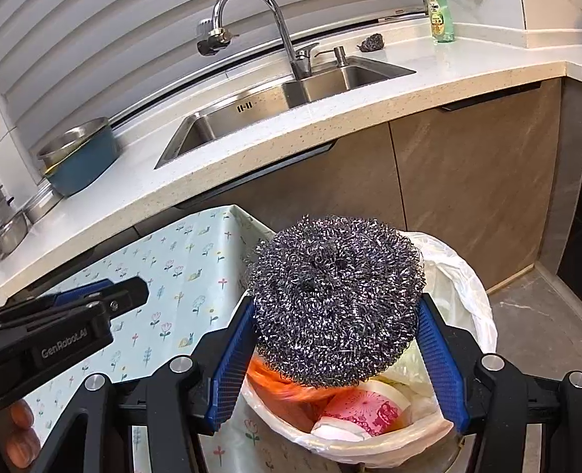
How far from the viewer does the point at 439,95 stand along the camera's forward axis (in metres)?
0.470

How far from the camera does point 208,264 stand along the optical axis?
0.391 m

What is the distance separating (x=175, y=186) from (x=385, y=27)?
896mm

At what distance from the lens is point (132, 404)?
0.070m

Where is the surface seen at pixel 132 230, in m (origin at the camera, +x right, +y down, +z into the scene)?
(-0.304, -0.009, 0.547)

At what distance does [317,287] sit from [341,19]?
1.097 meters

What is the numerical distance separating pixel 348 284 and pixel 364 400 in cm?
22.9

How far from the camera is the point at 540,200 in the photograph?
0.691 metres

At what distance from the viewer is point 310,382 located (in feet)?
0.335

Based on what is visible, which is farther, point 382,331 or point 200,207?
point 200,207

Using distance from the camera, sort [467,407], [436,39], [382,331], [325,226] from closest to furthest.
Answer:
[467,407] < [382,331] < [325,226] < [436,39]

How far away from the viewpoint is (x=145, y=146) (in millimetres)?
829

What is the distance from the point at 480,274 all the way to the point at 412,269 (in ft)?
2.930

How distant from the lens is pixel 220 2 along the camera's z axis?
584mm

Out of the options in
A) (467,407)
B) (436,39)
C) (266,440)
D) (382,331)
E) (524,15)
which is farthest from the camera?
(436,39)

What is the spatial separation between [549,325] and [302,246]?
1060 millimetres

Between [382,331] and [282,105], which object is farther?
[282,105]

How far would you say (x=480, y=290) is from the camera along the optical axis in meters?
0.248

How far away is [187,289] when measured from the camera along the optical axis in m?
0.369

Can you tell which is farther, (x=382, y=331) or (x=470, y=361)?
(x=382, y=331)

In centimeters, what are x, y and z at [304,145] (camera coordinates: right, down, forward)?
(2.0, -14.6, 49.3)

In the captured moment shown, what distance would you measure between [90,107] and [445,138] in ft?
3.741

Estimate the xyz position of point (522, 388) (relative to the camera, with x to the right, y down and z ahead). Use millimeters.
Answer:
(56, 40, 56)
